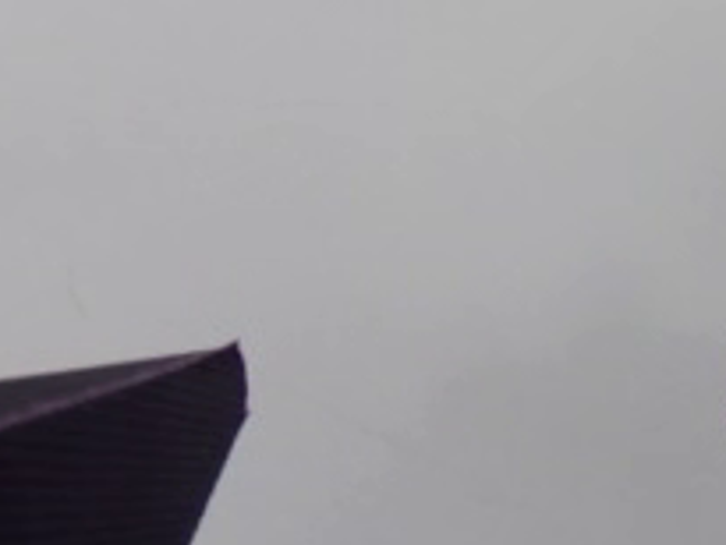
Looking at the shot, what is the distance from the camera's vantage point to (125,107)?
245 millimetres

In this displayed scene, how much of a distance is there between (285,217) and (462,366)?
64mm

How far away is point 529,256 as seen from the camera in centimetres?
20.5

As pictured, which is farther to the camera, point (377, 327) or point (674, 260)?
point (377, 327)

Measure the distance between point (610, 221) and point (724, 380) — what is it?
0.051 m

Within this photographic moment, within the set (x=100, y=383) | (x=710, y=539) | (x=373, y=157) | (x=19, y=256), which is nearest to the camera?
(x=100, y=383)

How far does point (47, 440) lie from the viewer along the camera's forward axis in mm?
69

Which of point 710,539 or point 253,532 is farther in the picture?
point 253,532

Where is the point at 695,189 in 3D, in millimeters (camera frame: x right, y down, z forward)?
(85, -20, 193)

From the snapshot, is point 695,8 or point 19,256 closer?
point 695,8

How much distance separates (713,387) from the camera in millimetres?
189

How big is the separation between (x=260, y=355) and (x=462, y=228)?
2.66 inches

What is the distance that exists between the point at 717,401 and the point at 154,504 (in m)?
0.152

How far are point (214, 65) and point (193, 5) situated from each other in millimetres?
23

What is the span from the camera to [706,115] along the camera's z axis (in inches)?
7.58

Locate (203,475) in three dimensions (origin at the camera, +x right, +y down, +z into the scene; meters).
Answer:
(-0.021, 0.027, 0.102)

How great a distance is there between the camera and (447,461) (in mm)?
209

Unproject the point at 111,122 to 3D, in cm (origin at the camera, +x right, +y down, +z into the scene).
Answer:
(-8.2, -4.6, 24.6)

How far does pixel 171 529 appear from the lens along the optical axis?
0.302 ft

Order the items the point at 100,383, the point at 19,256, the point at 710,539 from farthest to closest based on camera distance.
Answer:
the point at 19,256
the point at 710,539
the point at 100,383

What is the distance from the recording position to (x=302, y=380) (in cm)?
22.2

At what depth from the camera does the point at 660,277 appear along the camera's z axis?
195mm

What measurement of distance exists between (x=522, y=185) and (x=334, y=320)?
63mm
